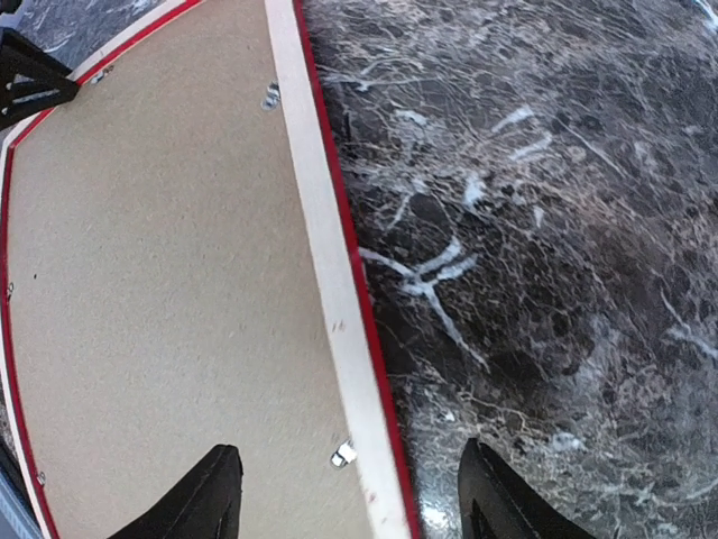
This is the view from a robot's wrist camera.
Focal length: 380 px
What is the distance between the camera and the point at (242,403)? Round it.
18 cm from the camera.
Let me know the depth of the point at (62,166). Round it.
Roughly 24 cm from the viewpoint.
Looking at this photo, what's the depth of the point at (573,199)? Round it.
Approximately 15 cm.
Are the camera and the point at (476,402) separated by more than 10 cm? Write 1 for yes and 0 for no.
1
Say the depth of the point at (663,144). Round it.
14 cm, roughly.
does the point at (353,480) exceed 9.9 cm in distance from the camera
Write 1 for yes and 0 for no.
1
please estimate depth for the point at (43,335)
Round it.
I'd estimate 23 cm.
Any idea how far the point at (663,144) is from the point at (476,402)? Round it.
Around 15 cm.
